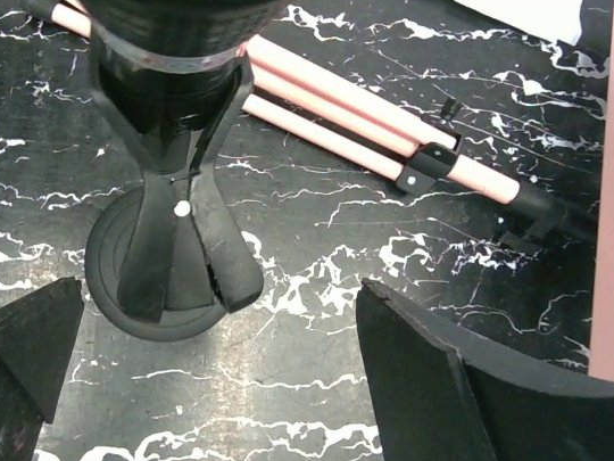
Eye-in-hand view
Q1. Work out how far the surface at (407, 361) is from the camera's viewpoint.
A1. The depth is 4.2 inches.

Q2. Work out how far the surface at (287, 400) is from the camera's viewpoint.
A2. The depth is 13.8 inches.

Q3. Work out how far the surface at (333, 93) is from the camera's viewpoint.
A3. The depth is 13.6 inches.

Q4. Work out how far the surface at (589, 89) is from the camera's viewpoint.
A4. The depth is 18.3 inches.

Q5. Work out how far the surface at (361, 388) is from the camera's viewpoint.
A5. The depth is 14.4 inches.

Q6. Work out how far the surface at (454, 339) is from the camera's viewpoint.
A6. The depth is 3.9 inches.

